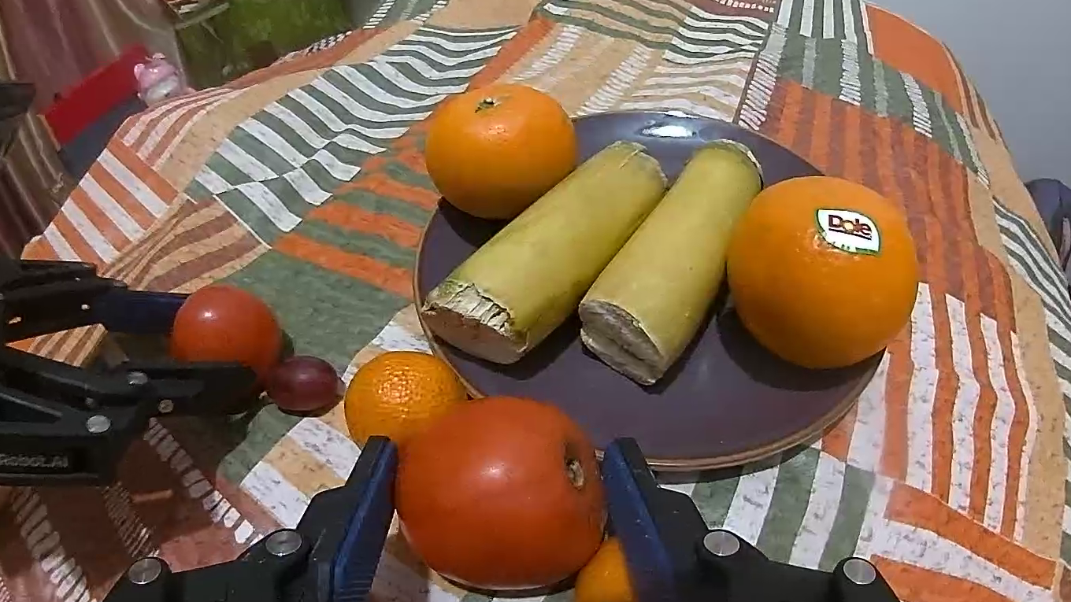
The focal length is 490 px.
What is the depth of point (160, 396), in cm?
12.5
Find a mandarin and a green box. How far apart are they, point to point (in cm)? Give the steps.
Mandarin: at (402, 393), depth ~ 13.3 cm
Green box: at (250, 16), depth ~ 103.3 cm
Difference in the image plane ~ 113.7 cm
Depth difference = 103.3 - 13.3 = 90.0 cm
Straight-line distance = sqrt(difference in the image plane**2 + depth difference**2) = sqrt(113.7**2 + 90.0**2) = 145.0 cm
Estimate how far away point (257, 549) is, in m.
0.071
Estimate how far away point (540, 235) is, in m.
0.156
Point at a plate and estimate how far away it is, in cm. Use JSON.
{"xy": [733, 403], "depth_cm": 13.8}
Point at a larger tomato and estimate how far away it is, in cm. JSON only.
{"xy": [500, 491], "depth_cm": 9.4}
